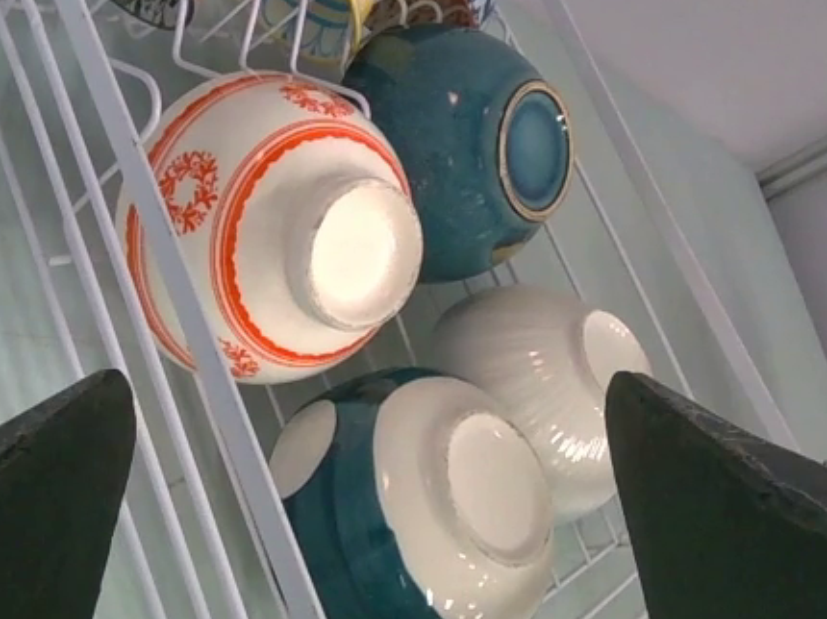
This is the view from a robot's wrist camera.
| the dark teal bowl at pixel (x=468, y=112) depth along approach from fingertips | 0.187 meters |
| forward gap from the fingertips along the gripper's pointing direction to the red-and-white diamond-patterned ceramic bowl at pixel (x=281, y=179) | 0.105 meters |
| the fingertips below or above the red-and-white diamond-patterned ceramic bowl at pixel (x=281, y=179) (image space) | below |
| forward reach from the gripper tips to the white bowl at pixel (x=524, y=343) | 0.131 meters |
